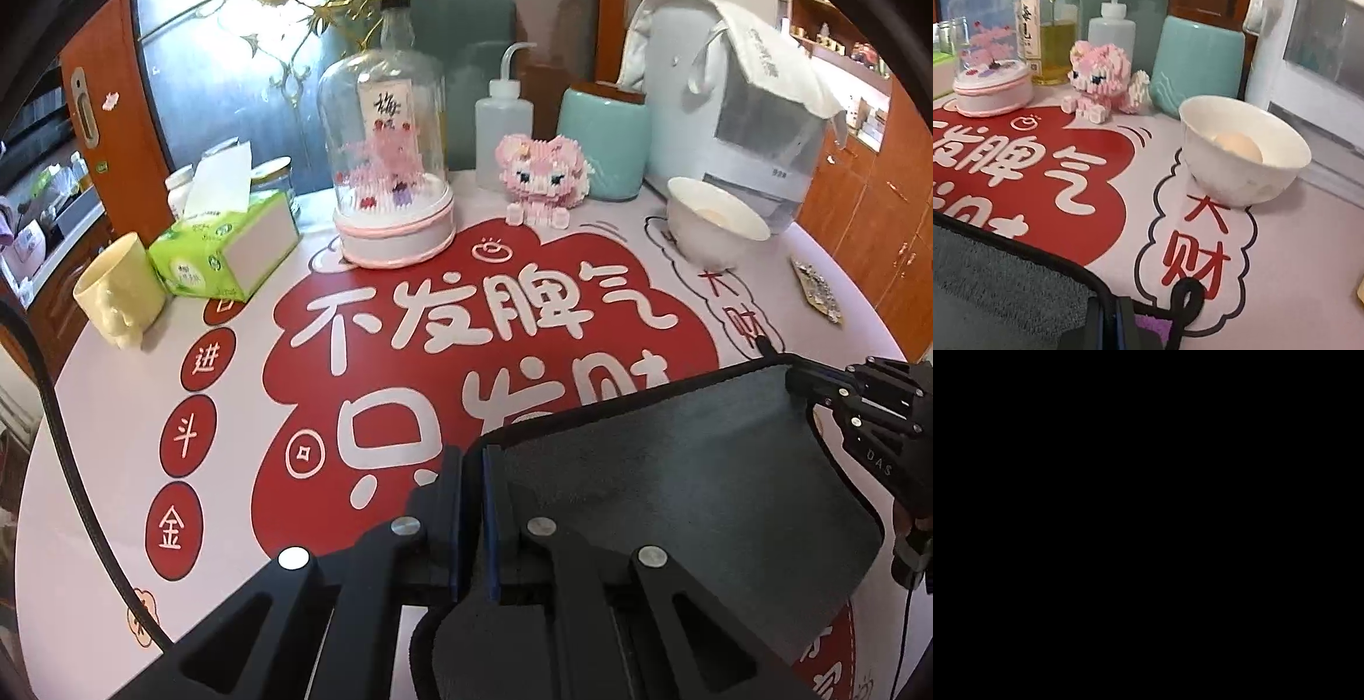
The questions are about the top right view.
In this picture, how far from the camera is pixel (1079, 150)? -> 27.3 cm
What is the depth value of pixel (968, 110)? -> 30.3 cm
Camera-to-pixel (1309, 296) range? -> 17.8 cm
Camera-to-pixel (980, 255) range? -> 14.9 cm
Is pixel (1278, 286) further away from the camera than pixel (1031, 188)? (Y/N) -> N
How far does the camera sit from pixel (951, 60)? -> 34.9 cm
